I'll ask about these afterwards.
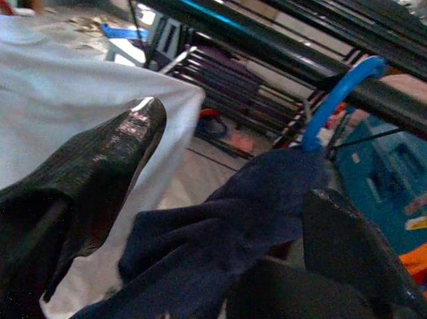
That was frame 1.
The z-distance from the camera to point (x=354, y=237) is 3 inches.
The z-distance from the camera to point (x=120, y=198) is 3 inches.
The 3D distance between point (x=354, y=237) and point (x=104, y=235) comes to 3 inches.
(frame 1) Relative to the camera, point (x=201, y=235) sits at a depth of 5 inches.
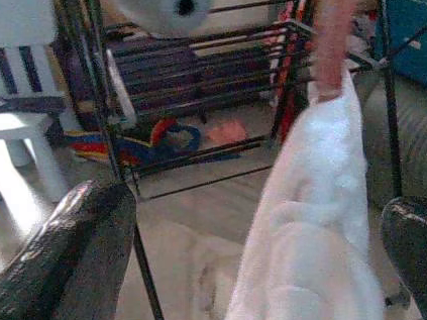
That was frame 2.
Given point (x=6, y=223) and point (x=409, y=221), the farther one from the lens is point (x=6, y=223).
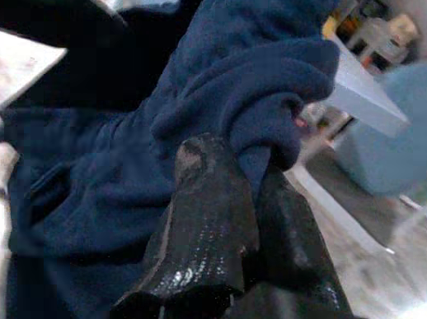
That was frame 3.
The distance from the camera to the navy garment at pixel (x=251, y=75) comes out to 4 inches.
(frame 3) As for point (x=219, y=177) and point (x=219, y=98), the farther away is point (x=219, y=98).
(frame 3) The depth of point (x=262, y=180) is 3 inches.
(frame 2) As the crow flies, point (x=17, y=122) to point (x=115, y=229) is 48 inches.
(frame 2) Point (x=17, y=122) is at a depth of 47 inches.
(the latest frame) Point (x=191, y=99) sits 4 inches from the camera.
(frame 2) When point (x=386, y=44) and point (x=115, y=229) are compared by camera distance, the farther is point (x=386, y=44).
